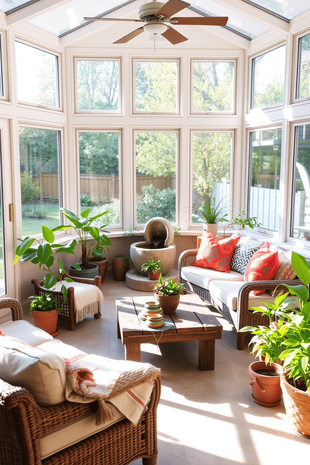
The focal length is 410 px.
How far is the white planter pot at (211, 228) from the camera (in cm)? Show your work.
Edges: (203, 228), (217, 228)
Real span ≈ 20.2 cm
Apparent span = 217 - 203 = 14 px
Depth = focal length × real span / apparent span = 410 × 20.2 / 14 = 591.6 cm
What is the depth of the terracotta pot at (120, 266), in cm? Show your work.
Edges: (120, 255), (120, 280)
Real span ≈ 38.2 cm
Apparent span = 280 - 255 = 25 px
Depth = focal length × real span / apparent span = 410 × 38.2 / 25 = 626.5 cm
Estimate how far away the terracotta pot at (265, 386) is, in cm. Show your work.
Edges: (264, 361), (264, 406)
Real span ≈ 31.8 cm
Apparent span = 406 - 361 = 45 px
Depth = focal length × real span / apparent span = 410 × 31.8 / 45 = 289.7 cm
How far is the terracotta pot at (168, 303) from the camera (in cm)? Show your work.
Edges: (154, 297), (179, 297)
Real span ≈ 22.4 cm
Apparent span = 179 - 154 = 25 px
Depth = focal length × real span / apparent span = 410 × 22.4 / 25 = 367.4 cm
